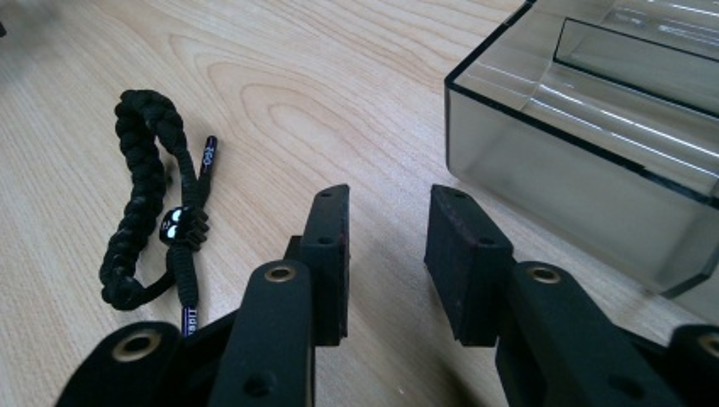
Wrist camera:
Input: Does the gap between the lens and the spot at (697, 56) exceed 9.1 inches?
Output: No.
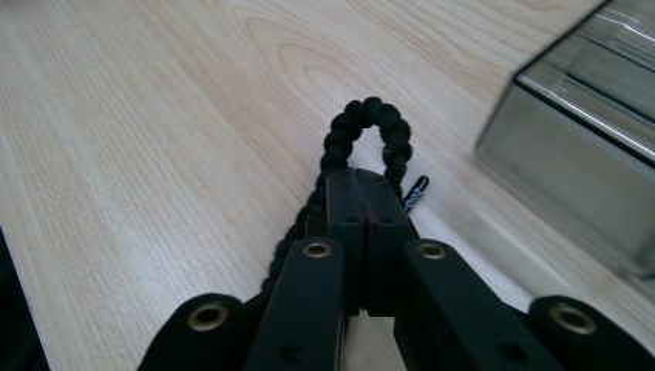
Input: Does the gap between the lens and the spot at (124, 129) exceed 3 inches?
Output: Yes.
